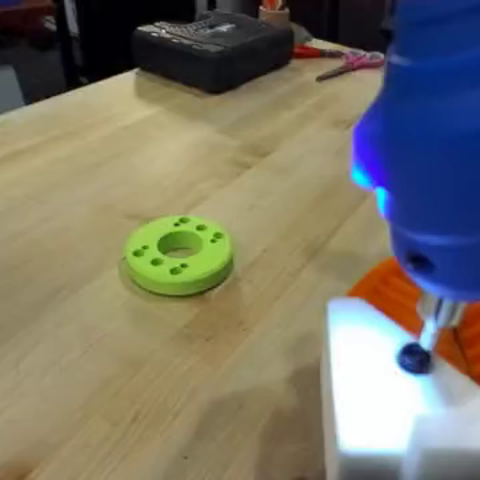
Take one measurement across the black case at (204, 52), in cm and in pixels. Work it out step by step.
True span ≈ 26.1 cm
Edge pixels: (134, 52), (291, 52)
Span in the image = 291 − 134 = 157 px
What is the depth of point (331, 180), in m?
0.559
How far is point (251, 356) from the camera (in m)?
0.349
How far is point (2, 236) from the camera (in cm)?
42.2
